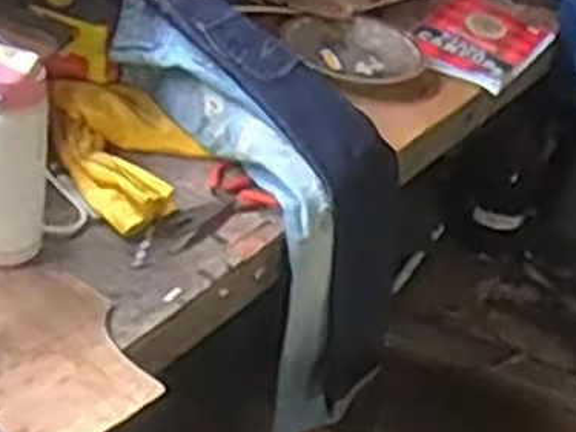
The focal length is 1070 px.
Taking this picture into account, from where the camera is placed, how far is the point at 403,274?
2261 millimetres

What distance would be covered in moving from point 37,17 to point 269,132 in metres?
0.29

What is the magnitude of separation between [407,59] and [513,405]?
32.84 inches

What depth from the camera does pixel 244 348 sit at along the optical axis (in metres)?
1.66

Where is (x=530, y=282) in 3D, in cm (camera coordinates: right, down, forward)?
(53.2, 14.4, 236.2)

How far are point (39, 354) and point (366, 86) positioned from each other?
0.66 meters

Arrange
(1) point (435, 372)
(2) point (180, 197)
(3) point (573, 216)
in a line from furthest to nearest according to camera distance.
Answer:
1. (1) point (435, 372)
2. (3) point (573, 216)
3. (2) point (180, 197)

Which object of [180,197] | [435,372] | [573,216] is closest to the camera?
[180,197]

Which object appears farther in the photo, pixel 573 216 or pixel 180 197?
pixel 573 216

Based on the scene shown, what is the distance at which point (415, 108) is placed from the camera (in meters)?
1.44

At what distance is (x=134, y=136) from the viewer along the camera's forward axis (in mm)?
1218

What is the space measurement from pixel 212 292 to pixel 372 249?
0.910 ft

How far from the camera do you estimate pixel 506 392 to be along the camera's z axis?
6.690ft

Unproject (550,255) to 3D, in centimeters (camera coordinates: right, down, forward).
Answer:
(56.6, 8.5, 231.9)

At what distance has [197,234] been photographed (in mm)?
1115

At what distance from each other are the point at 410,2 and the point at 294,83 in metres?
0.45

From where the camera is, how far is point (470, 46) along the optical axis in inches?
60.43

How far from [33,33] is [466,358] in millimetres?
1242

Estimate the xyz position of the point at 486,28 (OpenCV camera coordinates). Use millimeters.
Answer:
(296, -280, 1601)

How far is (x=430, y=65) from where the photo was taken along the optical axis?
4.782 ft

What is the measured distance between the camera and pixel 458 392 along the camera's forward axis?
2.05 metres
